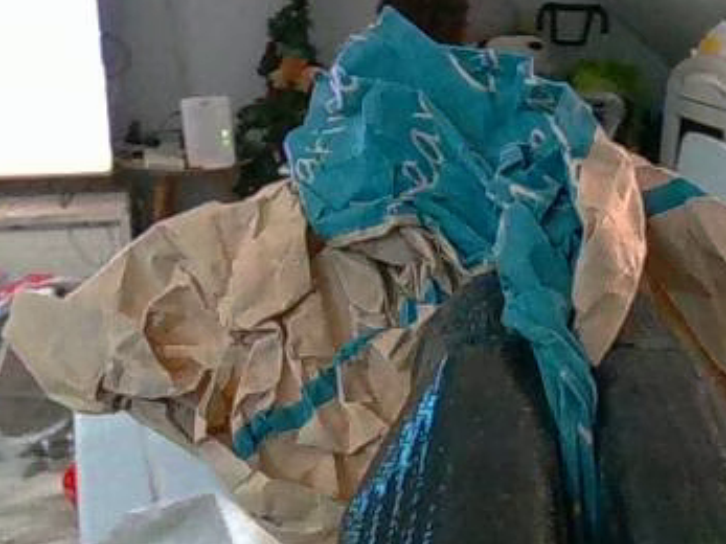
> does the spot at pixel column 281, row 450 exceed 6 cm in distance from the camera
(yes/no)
yes
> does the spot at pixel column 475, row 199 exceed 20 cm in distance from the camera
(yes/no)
no
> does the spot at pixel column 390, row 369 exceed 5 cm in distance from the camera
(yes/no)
yes
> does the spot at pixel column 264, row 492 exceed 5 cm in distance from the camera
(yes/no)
yes
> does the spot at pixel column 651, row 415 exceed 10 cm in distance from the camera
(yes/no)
no
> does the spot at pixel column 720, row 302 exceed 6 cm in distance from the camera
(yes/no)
yes
